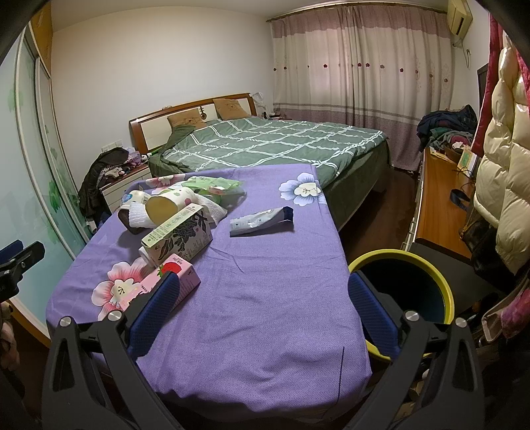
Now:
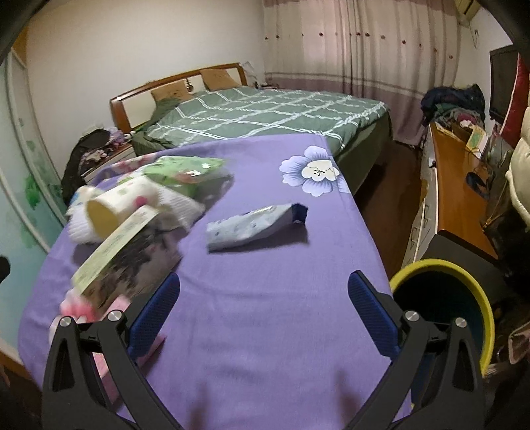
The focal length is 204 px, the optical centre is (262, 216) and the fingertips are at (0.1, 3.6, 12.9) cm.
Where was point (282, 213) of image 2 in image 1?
[277, 212]
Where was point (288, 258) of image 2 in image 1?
[280, 239]
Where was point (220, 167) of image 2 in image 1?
[237, 186]
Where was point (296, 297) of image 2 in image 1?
[284, 259]
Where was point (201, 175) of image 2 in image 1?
[225, 190]
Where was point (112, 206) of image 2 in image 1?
[173, 201]
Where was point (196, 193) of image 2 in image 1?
[221, 203]
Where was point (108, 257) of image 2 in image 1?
[170, 228]
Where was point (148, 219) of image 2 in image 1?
[197, 209]
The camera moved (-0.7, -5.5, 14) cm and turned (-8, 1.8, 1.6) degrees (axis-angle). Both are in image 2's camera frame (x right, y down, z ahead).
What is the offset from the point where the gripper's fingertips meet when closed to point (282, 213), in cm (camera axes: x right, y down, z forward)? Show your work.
Match in image 1: (277, 212)
Lens distortion: small
Corrected for the turn = (277, 212) rotated by (8, -1.8, -1.6) degrees = (270, 183)
Disparity in y = 183 - 213 = -30 px
Pixels from centre = 183 - 216 = -33 px
Depth = (focal length * move down - pixels from centre * move ahead) / disparity = (204 * (-5.5) - (-33) * 14) / (-30) = (-1122 - (-462)) / (-30) = -660 / (-30) = 22.0 cm
Right of the camera = (x - centre x) * depth / focal length = (282 - 262) * 22.0 / 204 = 2.2 cm
Down from the camera = (y - centre y) * depth / focal length = (213 - 216) * 22.0 / 204 = -0.3 cm
Offset = (right, down, depth) - fingertips = (2.2, -0.3, 22.0) - (0.1, 3.6, 12.9) = (2.1, -3.9, 9.1) cm
Between the fingers? no
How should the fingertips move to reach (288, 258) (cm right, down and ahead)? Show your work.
Match in image 1: (280, 239)
Lens distortion: small
Corrected for the turn = (280, 239) rotated by (8, -1.8, -1.6) degrees = (274, 210)
Disparity in y = 210 - 258 = -48 px
Pixels from centre = 210 - 216 = -6 px
Depth = (focal length * move down - pixels from centre * move ahead) / disparity = (204 * (-5.5) - (-6) * 14) / (-48) = (-1122 - (-84)) / (-48) = -1038 / (-48) = 21.6 cm
Right of the camera = (x - centre x) * depth / focal length = (288 - 262) * 21.6 / 204 = 2.8 cm
Down from the camera = (y - centre y) * depth / focal length = (258 - 216) * 21.6 / 204 = 4.4 cm
Offset = (right, down, depth) - fingertips = (2.8, 4.4, 21.6) - (0.1, 3.6, 12.9) = (2.7, 0.8, 8.7) cm
Between the fingers? no
